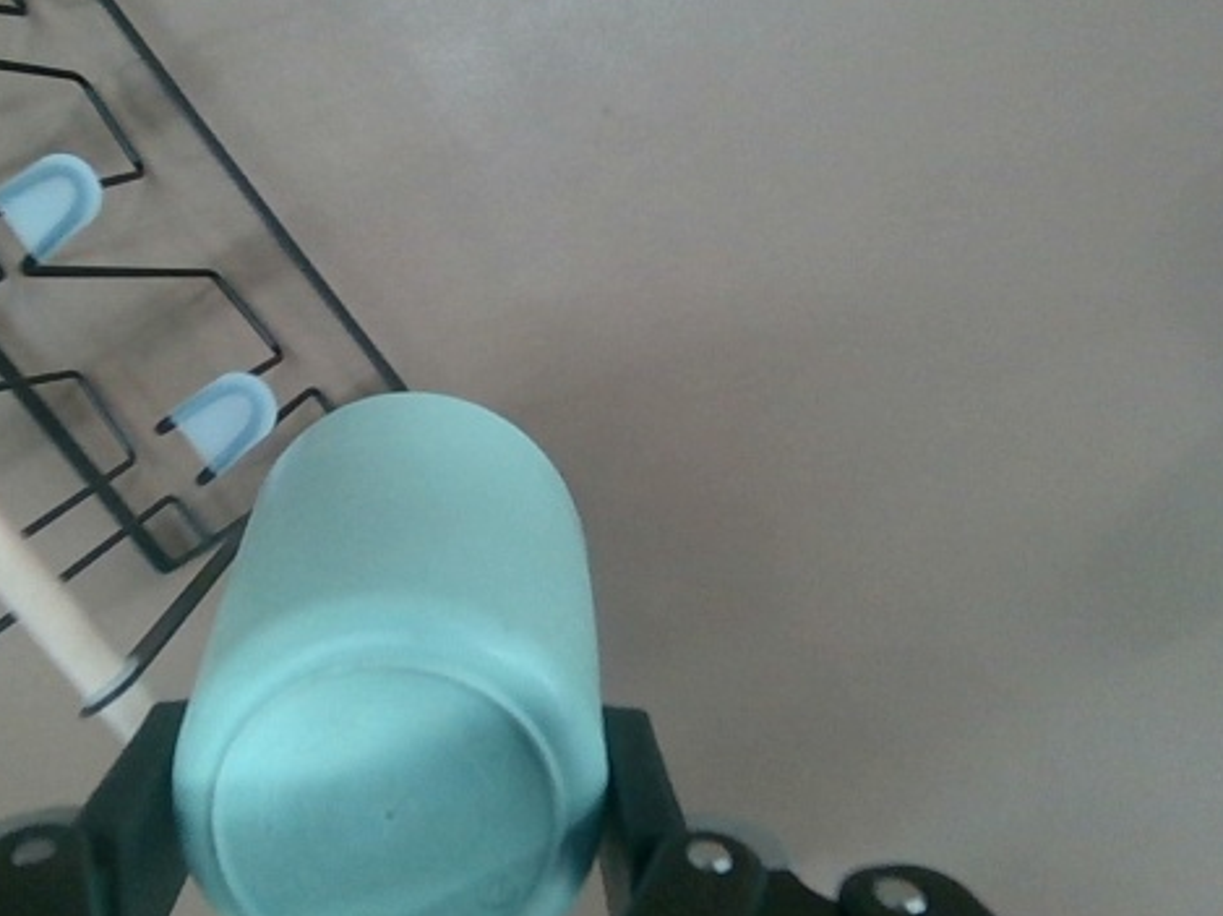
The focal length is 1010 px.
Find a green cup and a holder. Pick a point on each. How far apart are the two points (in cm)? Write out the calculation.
Green cup: pixel (392, 671), depth ≈ 12.4 cm
Holder: pixel (27, 345), depth ≈ 41.2 cm
Difference across the image ≈ 18.0 cm
Depth difference = 41.2 − 12.4 = 28.8 cm
Straight-line distance = √(difference across the image² + depth difference²) = √(18.0² + 28.8²) = 34.0 cm
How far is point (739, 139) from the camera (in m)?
0.376
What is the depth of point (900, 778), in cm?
43.0
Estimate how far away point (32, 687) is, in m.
0.447
